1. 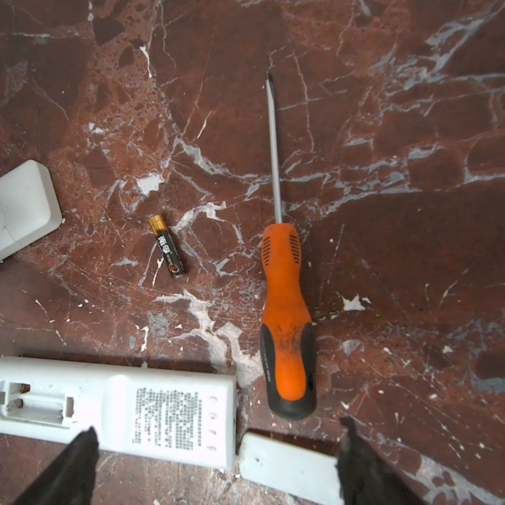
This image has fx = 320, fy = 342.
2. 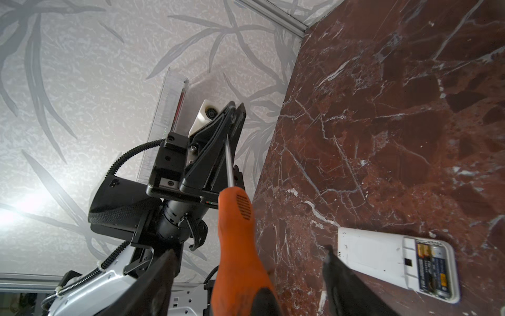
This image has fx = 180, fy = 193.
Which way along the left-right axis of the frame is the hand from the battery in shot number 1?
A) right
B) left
A
